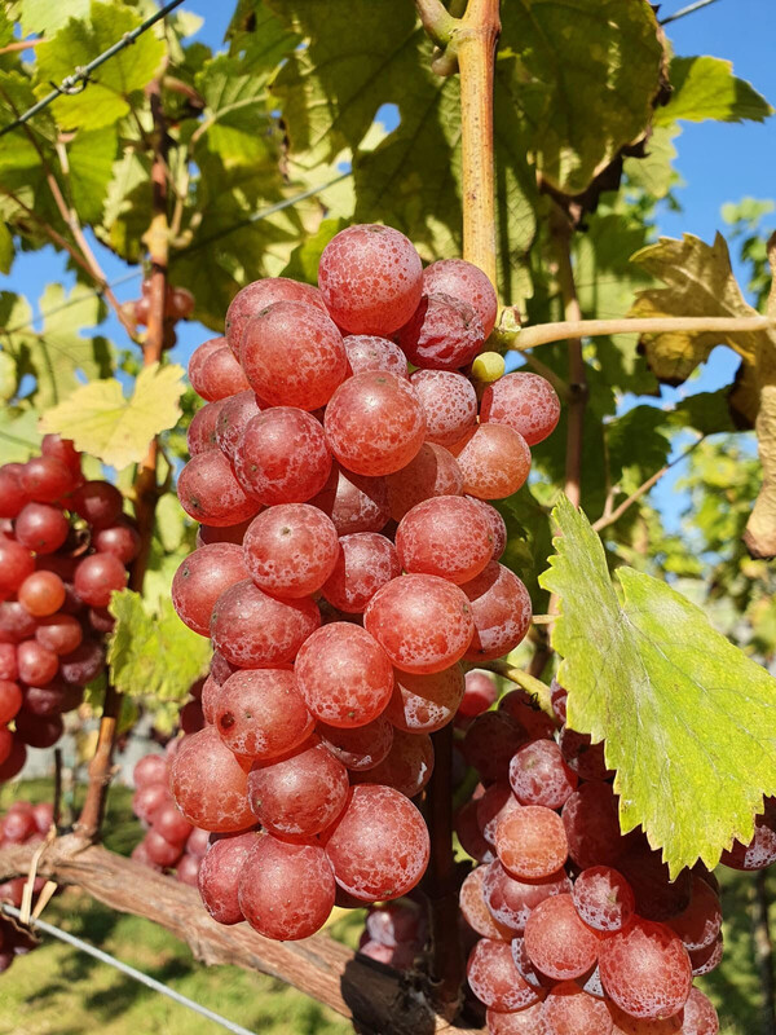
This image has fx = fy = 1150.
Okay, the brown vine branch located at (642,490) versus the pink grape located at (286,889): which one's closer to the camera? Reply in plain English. For the brown vine branch located at (642,490) versus the pink grape located at (286,889), closer to the camera is the pink grape.
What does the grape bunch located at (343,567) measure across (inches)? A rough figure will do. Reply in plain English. For the grape bunch located at (343,567), the width is 3 in.
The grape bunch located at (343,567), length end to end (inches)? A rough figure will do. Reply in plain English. In the real world, the longest dimension of the grape bunch located at (343,567) is about 6 in.
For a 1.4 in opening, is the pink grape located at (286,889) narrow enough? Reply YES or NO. YES
